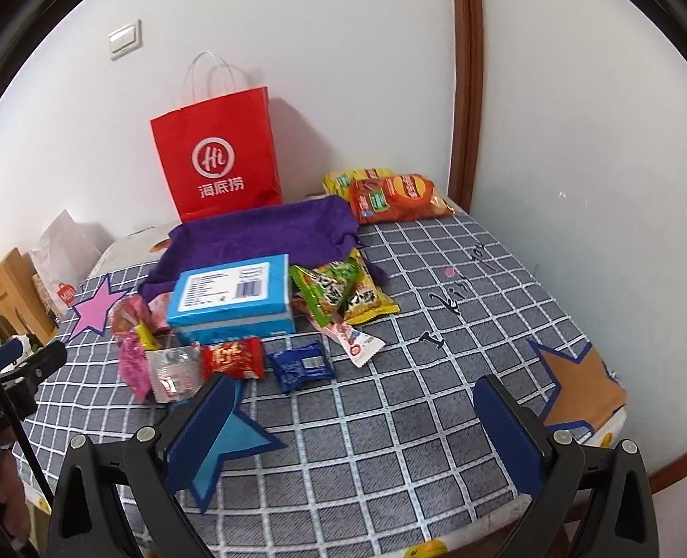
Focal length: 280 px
What's the depth to point (x=337, y=117)? Roughly is fine.
around 573 millimetres
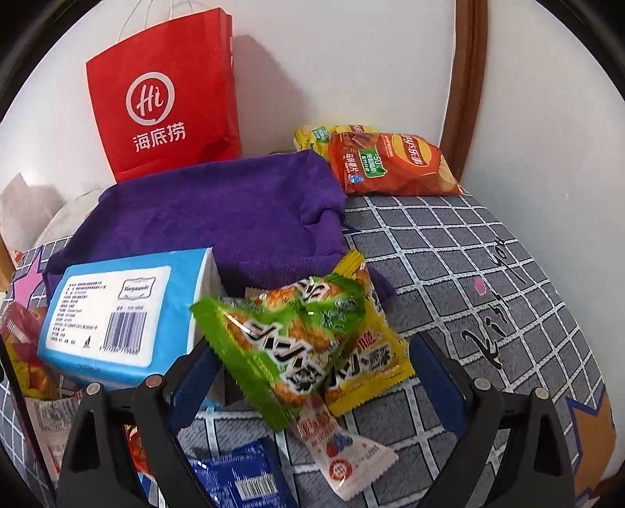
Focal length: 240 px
What's the depth to point (x=460, y=116)? Roughly is fine.
around 397 millimetres
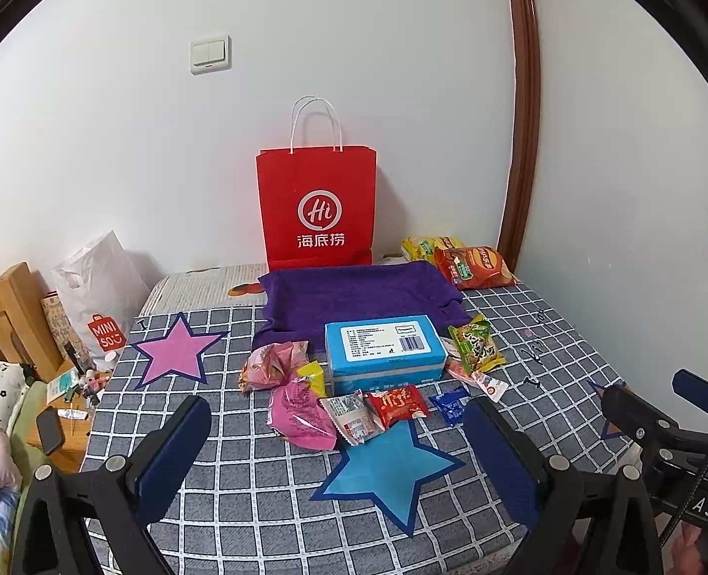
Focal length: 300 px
What's the depth to point (x=272, y=440)? Roughly is fine.
around 319 millimetres
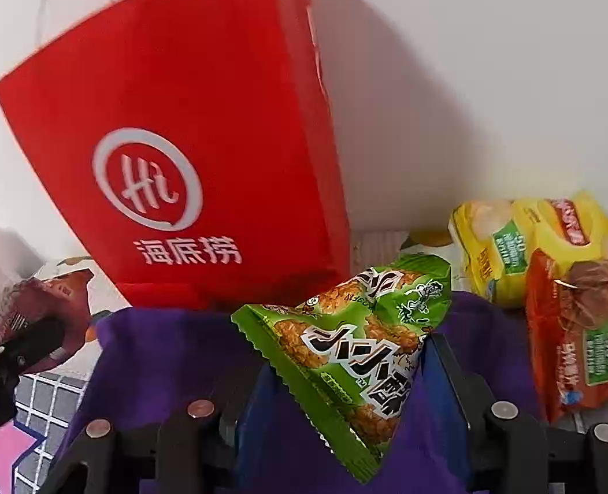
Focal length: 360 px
What's the depth to point (x=186, y=369)? Roughly is fine.
around 279 millimetres
